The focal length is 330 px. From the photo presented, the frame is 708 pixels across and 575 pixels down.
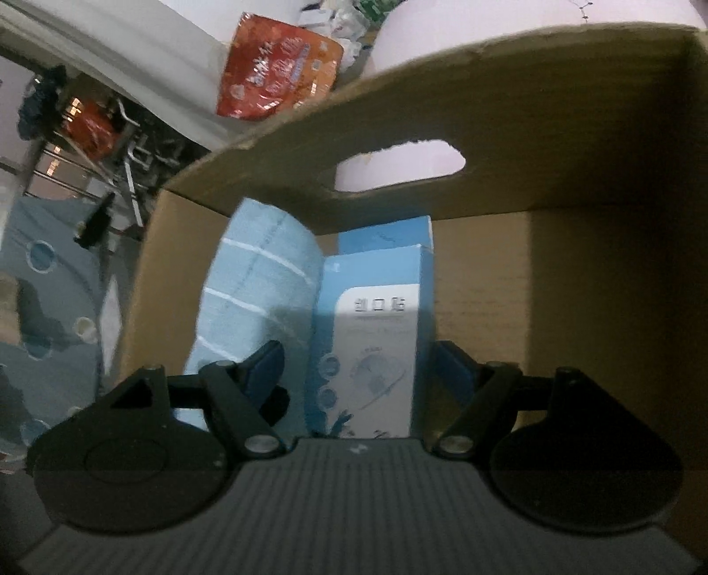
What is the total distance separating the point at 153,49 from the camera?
0.892 metres

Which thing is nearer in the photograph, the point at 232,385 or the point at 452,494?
the point at 452,494

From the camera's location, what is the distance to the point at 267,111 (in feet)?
3.237

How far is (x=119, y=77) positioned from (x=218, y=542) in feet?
5.429

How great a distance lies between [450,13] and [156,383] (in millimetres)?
447

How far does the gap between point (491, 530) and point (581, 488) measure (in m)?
0.020

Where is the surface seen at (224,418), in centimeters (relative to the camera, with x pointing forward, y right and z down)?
(6.6, -3.1, 3.2)

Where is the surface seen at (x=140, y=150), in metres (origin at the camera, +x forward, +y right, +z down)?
(1.401, -1.179, -0.685)

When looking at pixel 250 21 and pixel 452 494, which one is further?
pixel 250 21

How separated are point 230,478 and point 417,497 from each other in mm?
31

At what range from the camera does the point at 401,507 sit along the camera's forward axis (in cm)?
4.2

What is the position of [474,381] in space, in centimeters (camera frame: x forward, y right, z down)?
(9.6, 3.6, 3.3)

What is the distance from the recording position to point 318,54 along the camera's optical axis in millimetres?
1070

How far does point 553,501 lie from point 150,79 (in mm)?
1578

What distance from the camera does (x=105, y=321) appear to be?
103.2 centimetres

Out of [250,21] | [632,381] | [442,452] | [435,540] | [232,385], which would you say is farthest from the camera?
[250,21]

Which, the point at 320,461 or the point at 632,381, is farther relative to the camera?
the point at 632,381

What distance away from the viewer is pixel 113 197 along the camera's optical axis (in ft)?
5.330

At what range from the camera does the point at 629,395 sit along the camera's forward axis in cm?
11.5

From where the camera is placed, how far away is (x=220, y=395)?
75 mm

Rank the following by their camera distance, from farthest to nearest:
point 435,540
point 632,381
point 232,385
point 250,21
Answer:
point 250,21 → point 632,381 → point 232,385 → point 435,540

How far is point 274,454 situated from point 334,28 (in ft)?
4.987

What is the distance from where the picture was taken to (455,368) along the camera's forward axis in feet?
0.365
